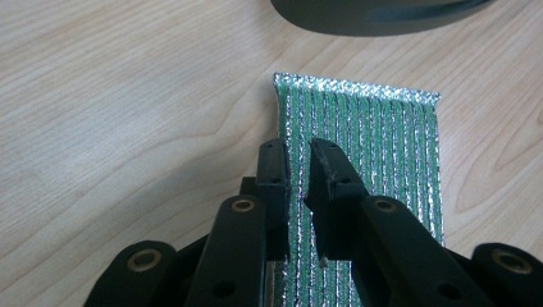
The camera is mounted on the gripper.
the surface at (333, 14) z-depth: 14.6 centimetres
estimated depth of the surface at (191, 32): 14.7 centimetres
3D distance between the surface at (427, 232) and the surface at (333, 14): 12.4 centimetres
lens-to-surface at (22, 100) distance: 12.7 centimetres
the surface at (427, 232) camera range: 6.3 centimetres
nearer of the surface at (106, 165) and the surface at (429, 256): The surface at (429, 256)
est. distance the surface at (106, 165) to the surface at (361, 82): 14.0 centimetres
